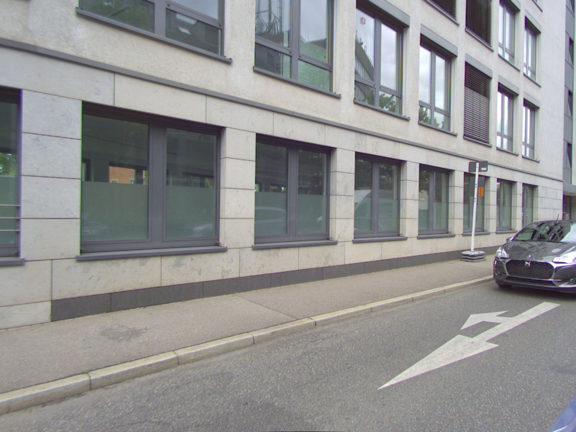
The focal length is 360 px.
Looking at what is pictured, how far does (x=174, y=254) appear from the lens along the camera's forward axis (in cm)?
561

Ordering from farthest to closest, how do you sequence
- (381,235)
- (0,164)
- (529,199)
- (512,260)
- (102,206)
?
(529,199) > (381,235) > (512,260) > (102,206) > (0,164)

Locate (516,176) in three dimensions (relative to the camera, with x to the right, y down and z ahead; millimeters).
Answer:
(9301, -1560, 14115)

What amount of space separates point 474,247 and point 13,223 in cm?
1132

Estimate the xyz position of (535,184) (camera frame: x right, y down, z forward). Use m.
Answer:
(11.51, -1.41, 16.06)

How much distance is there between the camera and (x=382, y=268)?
28.7ft

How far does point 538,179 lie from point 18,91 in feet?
60.5

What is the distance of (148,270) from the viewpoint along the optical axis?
5.36 metres

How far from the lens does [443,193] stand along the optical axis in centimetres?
1132

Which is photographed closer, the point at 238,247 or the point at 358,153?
the point at 238,247

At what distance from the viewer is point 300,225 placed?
24.4 ft

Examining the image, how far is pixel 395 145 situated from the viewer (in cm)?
904

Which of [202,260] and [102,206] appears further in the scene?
[202,260]

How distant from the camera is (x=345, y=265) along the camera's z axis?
312 inches

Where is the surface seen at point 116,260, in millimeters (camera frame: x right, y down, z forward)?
(-2385, 588, 5104)

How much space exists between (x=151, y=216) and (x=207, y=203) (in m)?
0.95

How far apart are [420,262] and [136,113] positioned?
788 cm

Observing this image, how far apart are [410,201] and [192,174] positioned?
604 centimetres

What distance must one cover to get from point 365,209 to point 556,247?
12.8 ft

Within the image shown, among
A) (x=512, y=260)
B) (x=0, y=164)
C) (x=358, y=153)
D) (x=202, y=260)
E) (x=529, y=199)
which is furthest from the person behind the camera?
(x=529, y=199)

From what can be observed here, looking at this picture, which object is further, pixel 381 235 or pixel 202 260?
pixel 381 235

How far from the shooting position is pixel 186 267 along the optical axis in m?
5.72

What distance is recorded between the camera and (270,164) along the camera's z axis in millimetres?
11149
